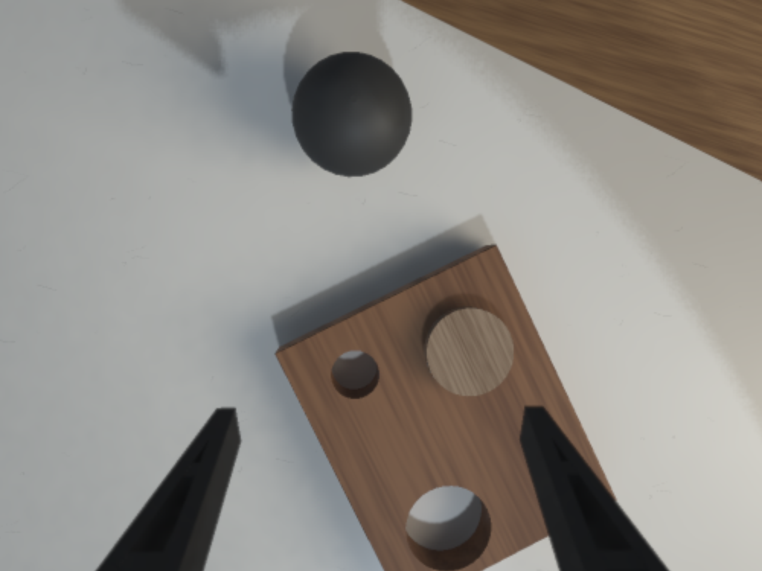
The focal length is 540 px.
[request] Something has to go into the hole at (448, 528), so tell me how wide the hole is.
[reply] 4.4 centimetres.
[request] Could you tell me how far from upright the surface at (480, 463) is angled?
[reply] 90 deg.
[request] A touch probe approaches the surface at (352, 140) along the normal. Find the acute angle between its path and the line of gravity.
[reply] 36 deg.
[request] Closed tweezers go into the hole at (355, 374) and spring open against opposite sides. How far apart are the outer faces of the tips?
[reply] 2.4 centimetres.
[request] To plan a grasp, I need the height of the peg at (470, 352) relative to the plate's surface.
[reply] 0.8 centimetres.
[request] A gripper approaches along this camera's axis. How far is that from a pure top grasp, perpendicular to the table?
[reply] 5 deg.
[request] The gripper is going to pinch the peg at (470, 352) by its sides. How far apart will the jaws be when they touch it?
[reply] 4.3 centimetres.
